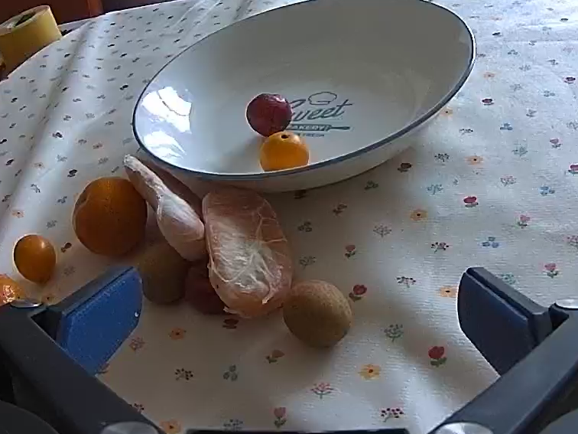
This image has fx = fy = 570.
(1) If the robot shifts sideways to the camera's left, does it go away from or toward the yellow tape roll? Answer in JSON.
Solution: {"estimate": "toward"}
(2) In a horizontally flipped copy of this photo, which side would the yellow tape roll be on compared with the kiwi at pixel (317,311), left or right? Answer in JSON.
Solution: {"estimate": "right"}
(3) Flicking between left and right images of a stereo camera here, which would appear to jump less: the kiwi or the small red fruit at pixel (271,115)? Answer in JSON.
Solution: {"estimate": "the small red fruit"}
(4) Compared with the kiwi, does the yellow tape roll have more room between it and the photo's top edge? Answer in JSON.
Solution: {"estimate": "no"}
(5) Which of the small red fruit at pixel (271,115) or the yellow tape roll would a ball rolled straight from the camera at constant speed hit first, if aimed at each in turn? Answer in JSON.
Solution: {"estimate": "the small red fruit"}
